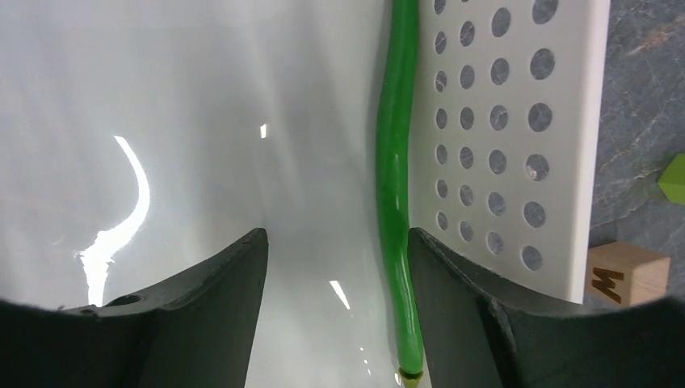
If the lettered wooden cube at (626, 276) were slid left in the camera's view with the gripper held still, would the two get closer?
yes
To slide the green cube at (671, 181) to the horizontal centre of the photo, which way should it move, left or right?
left
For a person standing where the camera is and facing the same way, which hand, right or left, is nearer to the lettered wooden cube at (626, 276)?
right
